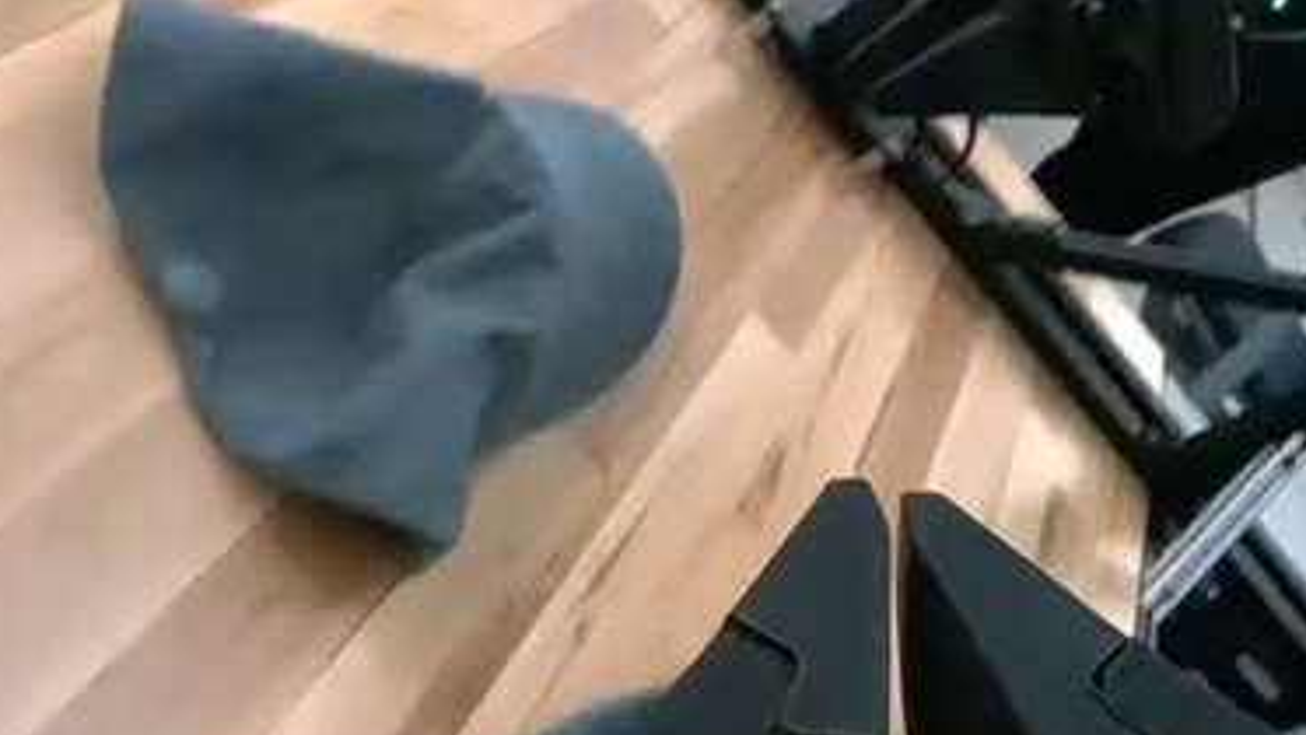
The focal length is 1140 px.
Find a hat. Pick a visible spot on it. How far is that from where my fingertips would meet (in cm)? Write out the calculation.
Where the fingertips would meet: at (928, 552), depth ~ 11.0 cm
Hat: at (407, 225), depth ~ 39.0 cm
Ahead = object depth - fingertip depth = 39.0 - 11.0 = 28.0 cm
Right of the fingertips ~ -15.3 cm
Down from the fingertips ~ -6.3 cm
Distance = sqrt(ahead**2 + right**2 + down**2) = sqrt(28.0**2 + (-15.3)**2 + (-6.3)**2) = 32.5 cm
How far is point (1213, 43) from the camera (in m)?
0.371
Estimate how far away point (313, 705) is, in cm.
32.6
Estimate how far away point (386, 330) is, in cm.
36.1
